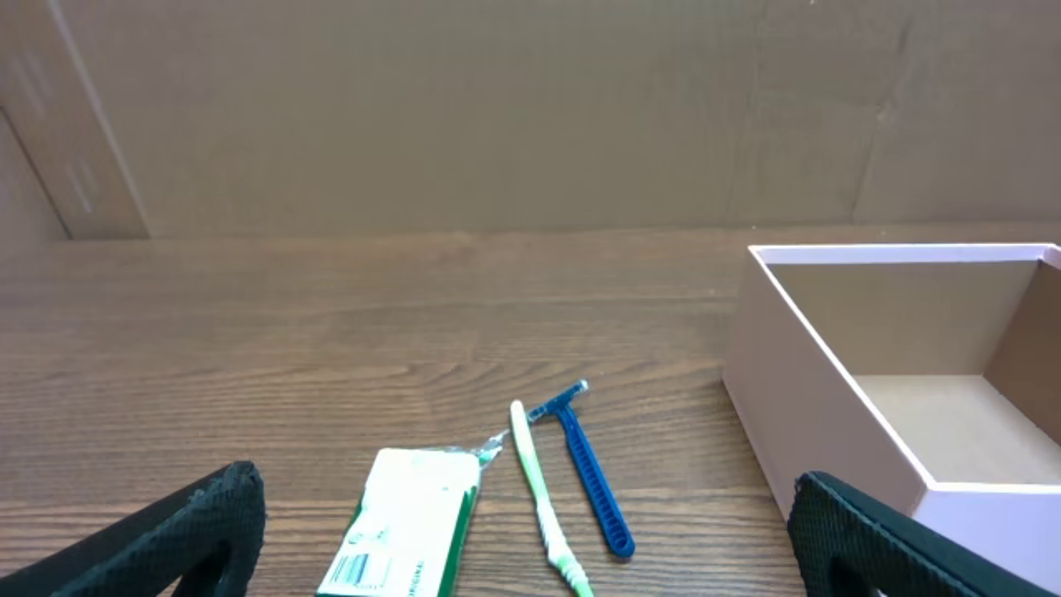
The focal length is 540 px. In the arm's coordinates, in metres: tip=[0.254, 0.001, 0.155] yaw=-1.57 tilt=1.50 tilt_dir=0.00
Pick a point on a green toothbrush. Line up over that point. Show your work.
Green toothbrush: at (557, 553)
Where the gripper would land: below the picture
Error right in the picture ≈ 0.013 m
Error up in the picture ≈ 0.096 m
Picture right, in the arm's axes = (cos(yaw), sin(yaw)) = (cos(-1.57), sin(-1.57)) = (0.001, -1.000)
Picture up, in the arm's axes = (-sin(yaw), cos(yaw)) = (1.000, 0.001)
Move = error right · picture right + error up · picture up = 0.013 · (0.001, -1.000) + 0.096 · (1.000, 0.001) = (0.096, -0.013) m
Goal = tip + move = (0.254, 0.001) + (0.096, -0.013) = (0.350, -0.012) m
Length of the move = √(0.096² + (-0.013)²) = 0.097 m
Lined up before moving (within 0.02 m)? 0.097 ≥ 0.02, so no
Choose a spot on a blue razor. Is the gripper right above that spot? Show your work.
Blue razor: at (557, 407)
Where the gripper would land: below the picture
Error right in the picture ≈ 0.017 m
Error up in the picture ≈ 0.202 m
Picture right, in the arm's axes = (cos(yaw), sin(yaw)) = (cos(-1.57), sin(-1.57)) = (0.001, -1.000)
Picture up, in the arm's axes = (-sin(yaw), cos(yaw)) = (1.000, 0.001)
Move = error right · picture right + error up · picture up = 0.017 · (0.001, -1.000) + 0.202 · (1.000, 0.001) = (0.202, -0.017) m
Goal = tip + move = (0.254, 0.001) + (0.202, -0.017) = (0.456, -0.016) m
Length of the move = √(0.202² + (-0.017)²) = 0.203 m
Lined up (within 0.02 m)? 0.203 ≥ 0.02, so no
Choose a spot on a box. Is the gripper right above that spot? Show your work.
Box: at (892, 370)
Where the gripper would land: below the picture
Error right in the picture ≈ 0.255 m
Error up in the picture ≈ 0.237 m
Picture right, in the arm's axes = (cos(yaw), sin(yaw)) = (cos(-1.57), sin(-1.57)) = (0.001, -1.000)
Picture up, in the arm's axes = (-sin(yaw), cos(yaw)) = (1.000, 0.001)
Move = error right · picture right + error up · picture up = 0.255 · (0.001, -1.000) + 0.237 · (1.000, 0.001) = (0.237, -0.255) m
Goal = tip + move = (0.254, 0.001) + (0.237, -0.255) = (0.491, -0.254) m
Length of the move = √(0.237² + (-0.255)²) = 0.348 m
Lined up (within 0.02 m)? 0.348 ≥ 0.02, so no
